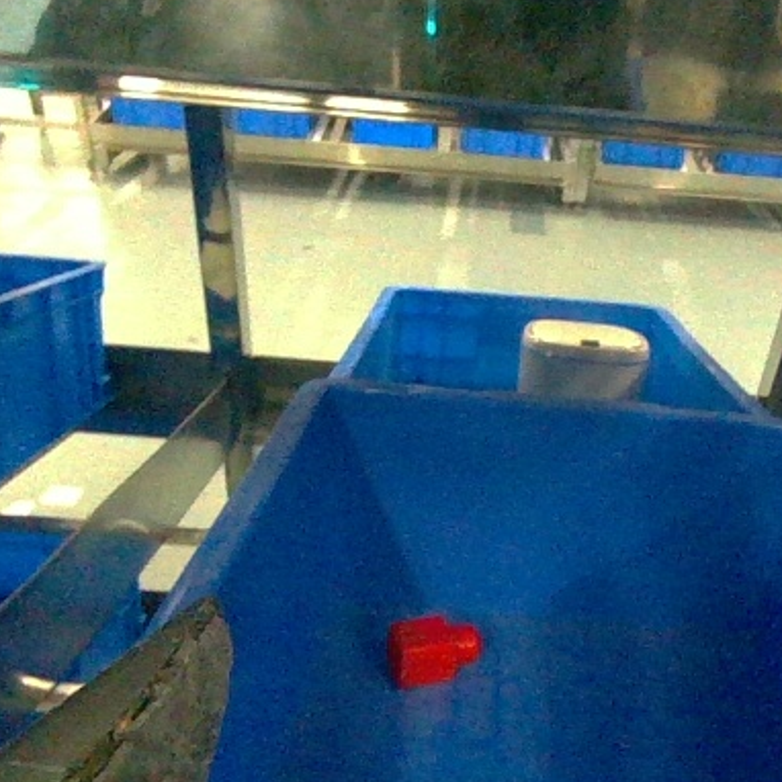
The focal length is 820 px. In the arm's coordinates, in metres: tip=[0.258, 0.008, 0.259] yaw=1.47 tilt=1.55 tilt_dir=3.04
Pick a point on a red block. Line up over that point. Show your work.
Red block: at (428, 645)
Spot straight below the gripper: below the image
Offset right in the image ≈ -0.037 m
Offset up in the image ≈ 0.301 m
Image right, in the arm's axes = (cos(yaw), sin(yaw)) = (cos(1.47), sin(1.47)) = (0.101, 0.995)
Image up, in the arm's axes = (-sin(yaw), cos(yaw)) = (-0.995, 0.101)
Move = offset right × image right + offset up × image up = -0.037 × (0.101, 0.995) + 0.301 × (-0.995, 0.101) = (-0.303, -0.006) m
Goal = tip + move = (0.258, 0.008) + (-0.303, -0.006) = (-0.045, 0.002) m
Distance to move = √((-0.303)² + (-0.006)²) = 0.303 m
Lined up before the move (within 0.02 m)? 0.303 ≥ 0.02, so no
